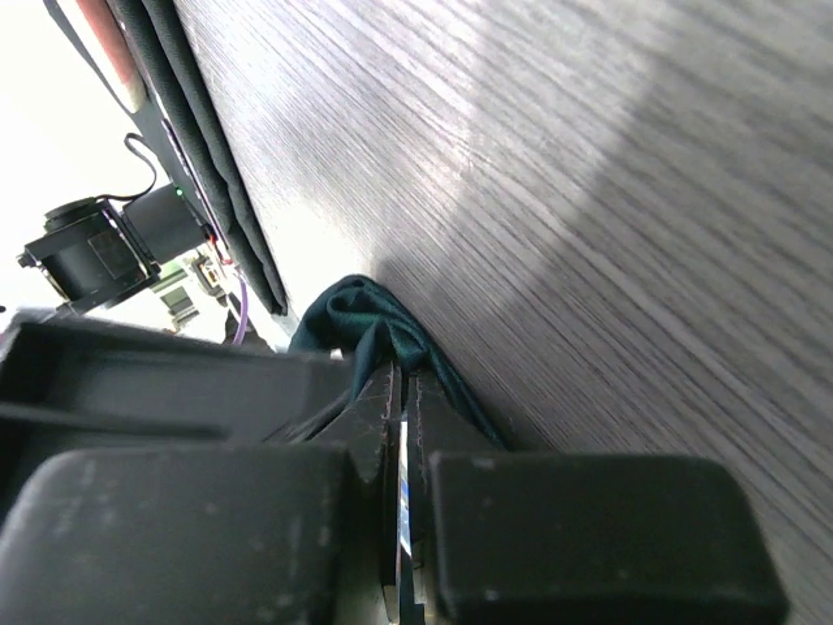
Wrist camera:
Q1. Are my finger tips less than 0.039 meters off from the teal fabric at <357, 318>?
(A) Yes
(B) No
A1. A

